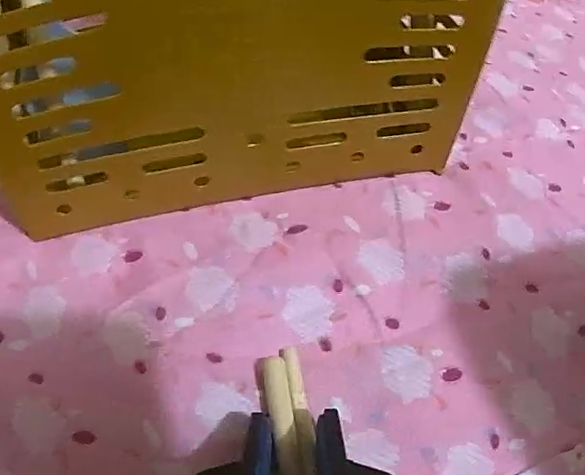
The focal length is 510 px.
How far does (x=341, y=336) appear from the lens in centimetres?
14.2

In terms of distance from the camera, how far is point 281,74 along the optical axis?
13.4 cm

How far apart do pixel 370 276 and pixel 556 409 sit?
0.231ft

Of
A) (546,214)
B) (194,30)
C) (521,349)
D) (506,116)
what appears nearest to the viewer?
(194,30)

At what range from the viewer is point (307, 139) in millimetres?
159

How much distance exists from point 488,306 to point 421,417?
0.044m

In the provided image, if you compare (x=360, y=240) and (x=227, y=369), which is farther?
(x=360, y=240)

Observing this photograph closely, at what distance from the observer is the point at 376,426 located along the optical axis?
0.419ft

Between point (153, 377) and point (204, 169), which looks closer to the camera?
point (153, 377)

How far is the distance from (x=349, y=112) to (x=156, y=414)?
104 millimetres

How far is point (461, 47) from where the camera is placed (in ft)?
0.464

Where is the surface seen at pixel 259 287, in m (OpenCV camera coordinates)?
(-0.009, 0.014, 0.150)

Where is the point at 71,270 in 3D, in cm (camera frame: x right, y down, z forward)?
(-6.8, 0.9, 14.9)

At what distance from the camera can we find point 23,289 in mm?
144

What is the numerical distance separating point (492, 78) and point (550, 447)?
164mm

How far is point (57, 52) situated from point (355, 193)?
0.105 metres

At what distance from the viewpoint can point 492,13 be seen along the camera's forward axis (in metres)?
0.132

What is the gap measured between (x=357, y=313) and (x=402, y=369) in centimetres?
2.1

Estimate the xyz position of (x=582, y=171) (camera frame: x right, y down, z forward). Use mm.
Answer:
(121, -31, 191)

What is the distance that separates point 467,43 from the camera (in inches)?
5.53

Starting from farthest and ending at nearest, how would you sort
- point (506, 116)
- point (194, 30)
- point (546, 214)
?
point (506, 116) → point (546, 214) → point (194, 30)

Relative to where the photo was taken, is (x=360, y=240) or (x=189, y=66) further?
(x=360, y=240)

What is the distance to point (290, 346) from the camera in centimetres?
14.0
